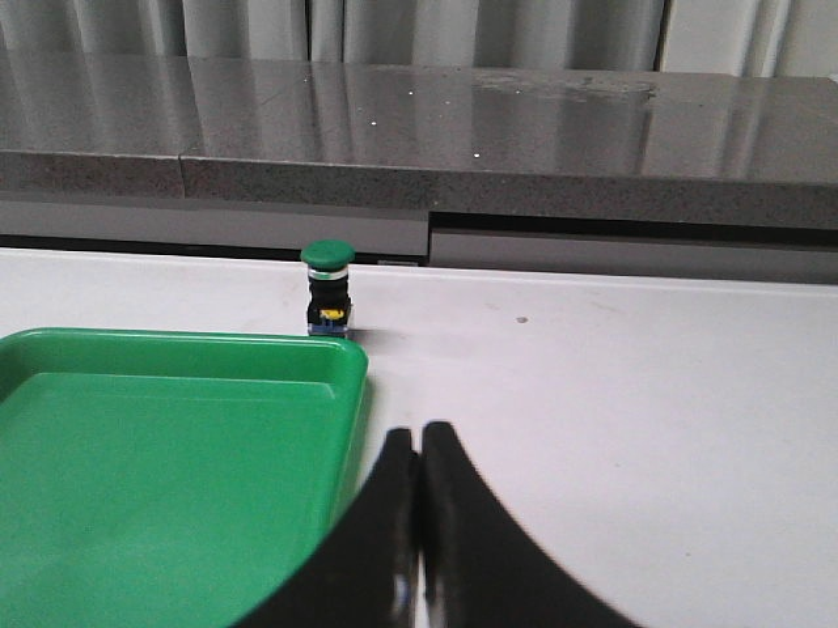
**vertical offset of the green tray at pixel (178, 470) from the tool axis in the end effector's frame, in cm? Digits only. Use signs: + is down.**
14.9

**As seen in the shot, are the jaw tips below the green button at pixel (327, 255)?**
yes

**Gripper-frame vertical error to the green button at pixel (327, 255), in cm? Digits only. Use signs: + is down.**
5.7

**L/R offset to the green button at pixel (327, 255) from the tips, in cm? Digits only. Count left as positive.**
6.5

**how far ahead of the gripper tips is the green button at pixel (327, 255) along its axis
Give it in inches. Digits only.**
12.9

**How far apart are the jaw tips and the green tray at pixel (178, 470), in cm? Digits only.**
29.3

